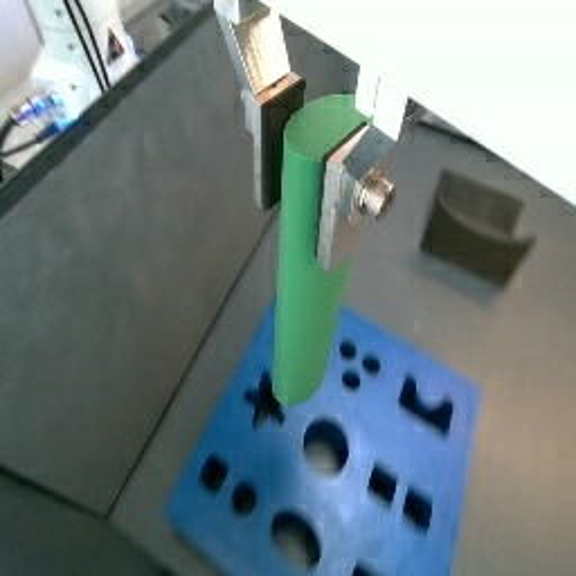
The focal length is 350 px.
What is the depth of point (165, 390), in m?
0.395
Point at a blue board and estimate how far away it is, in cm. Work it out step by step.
Location: (428, 484)
Opposite edges: (205, 428), (467, 472)
Span in the image = √((467 - 205)² + (472 - 428)²) = 266 px
True span ≈ 24.5 cm
Distance from the camera = focal length · true span / span in the image = 350 · 24.5 / 266 = 32.2 cm
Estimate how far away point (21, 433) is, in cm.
30.3
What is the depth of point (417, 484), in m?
0.316
